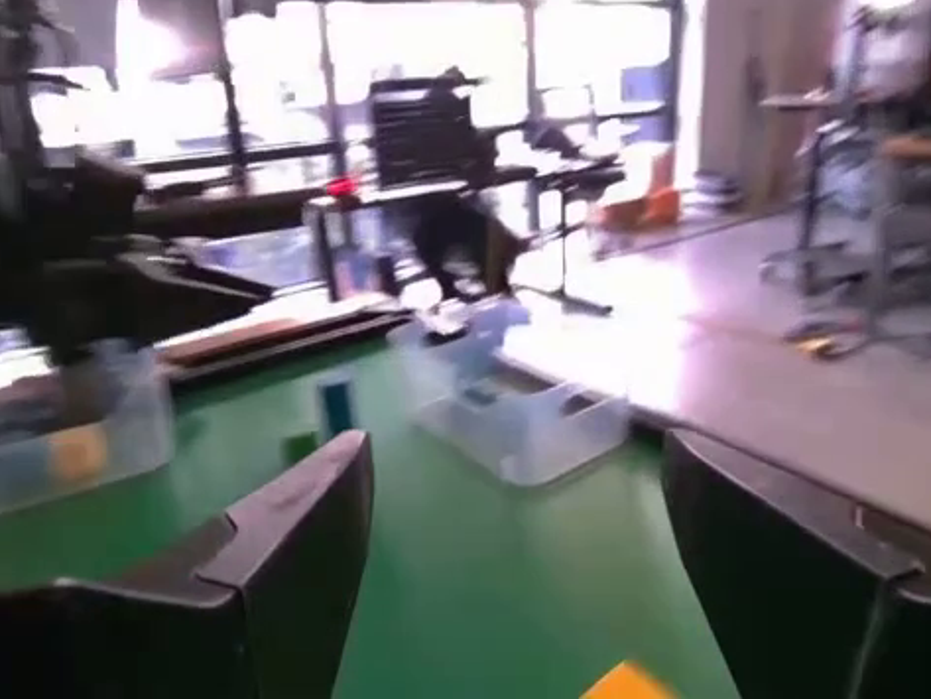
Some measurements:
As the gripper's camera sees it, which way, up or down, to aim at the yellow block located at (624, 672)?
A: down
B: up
A
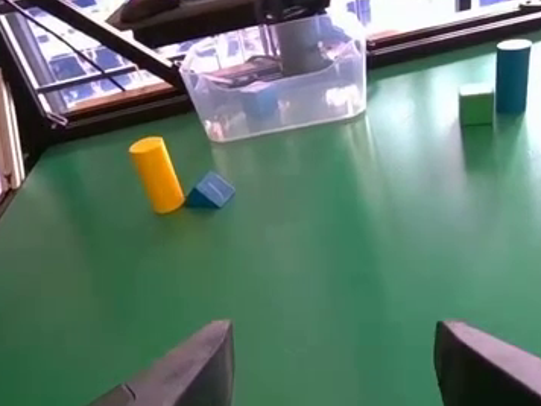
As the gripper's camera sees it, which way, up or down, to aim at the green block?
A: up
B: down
A
